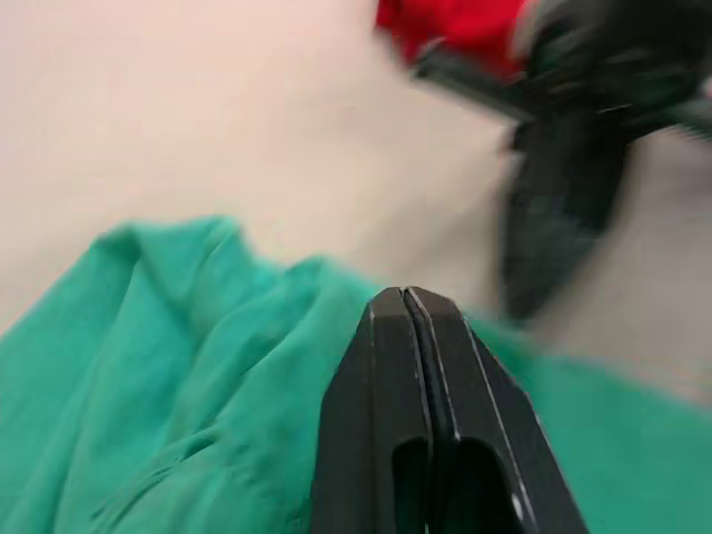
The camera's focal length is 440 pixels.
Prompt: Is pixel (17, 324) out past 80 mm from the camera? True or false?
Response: True

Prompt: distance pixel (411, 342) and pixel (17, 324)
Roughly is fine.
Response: About 13 cm, straight-line.

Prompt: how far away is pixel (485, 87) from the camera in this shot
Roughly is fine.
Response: Around 16 cm.

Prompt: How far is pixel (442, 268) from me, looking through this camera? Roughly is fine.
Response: Depth: 17 cm.

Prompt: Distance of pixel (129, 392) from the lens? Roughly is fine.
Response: 11 cm from the camera.

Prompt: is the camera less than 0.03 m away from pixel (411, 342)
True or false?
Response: False

